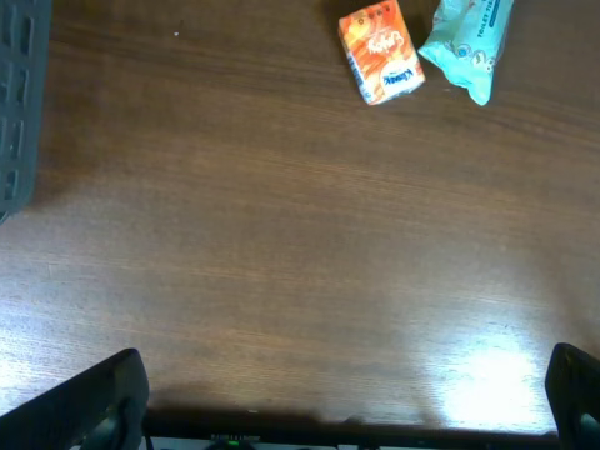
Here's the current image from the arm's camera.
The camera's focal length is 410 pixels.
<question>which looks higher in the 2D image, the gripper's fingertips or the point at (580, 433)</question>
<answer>the gripper's fingertips</answer>
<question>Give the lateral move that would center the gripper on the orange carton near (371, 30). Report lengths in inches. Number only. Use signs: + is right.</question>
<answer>+0.7</answer>
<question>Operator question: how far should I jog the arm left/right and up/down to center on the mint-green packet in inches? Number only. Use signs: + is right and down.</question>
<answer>+3.8, -2.3</answer>
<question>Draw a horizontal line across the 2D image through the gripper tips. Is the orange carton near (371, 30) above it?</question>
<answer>yes</answer>
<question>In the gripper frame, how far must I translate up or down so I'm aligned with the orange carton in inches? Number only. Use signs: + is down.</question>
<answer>-2.7</answer>
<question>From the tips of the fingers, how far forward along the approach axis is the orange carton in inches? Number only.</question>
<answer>12.1</answer>
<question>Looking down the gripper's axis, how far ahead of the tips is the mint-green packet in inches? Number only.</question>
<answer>11.8</answer>
